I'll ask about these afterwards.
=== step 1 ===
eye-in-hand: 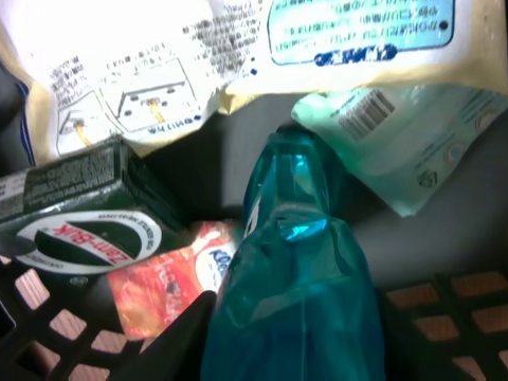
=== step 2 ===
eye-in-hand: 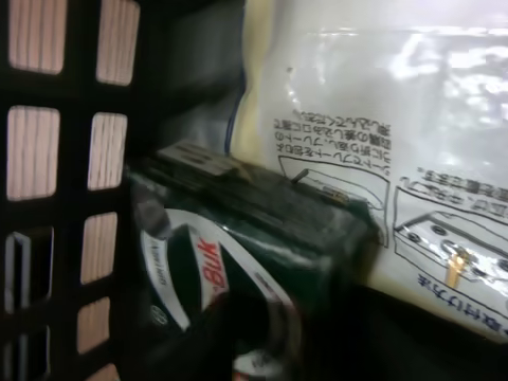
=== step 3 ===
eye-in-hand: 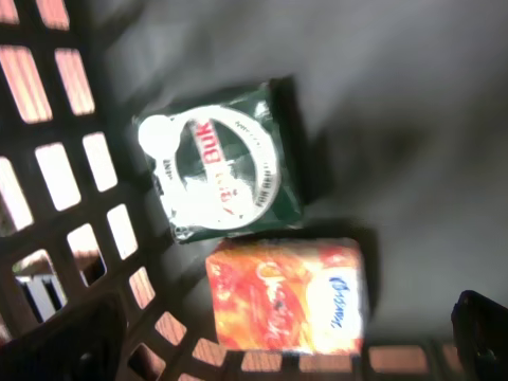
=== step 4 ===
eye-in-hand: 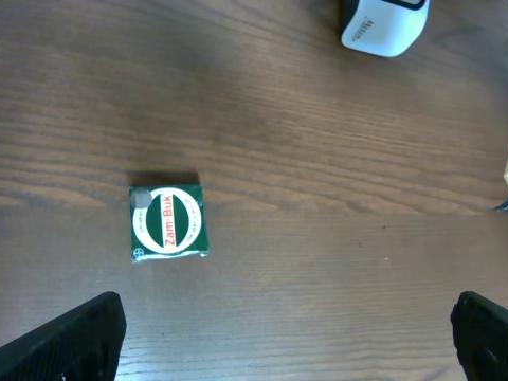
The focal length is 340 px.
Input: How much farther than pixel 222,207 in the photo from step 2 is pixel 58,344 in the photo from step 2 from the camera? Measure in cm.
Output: 3.3 cm
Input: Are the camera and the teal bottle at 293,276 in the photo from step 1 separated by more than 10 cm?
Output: no
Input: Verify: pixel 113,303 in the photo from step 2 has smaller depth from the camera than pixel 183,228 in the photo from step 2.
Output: no
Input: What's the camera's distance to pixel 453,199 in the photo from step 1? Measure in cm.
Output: 17.6 cm
